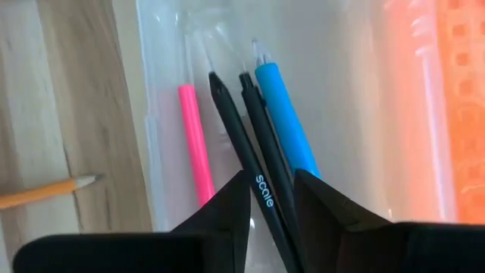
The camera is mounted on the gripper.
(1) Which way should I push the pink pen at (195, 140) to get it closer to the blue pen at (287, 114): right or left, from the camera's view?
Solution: Right.
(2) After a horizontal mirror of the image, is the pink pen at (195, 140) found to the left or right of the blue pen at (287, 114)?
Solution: Right.
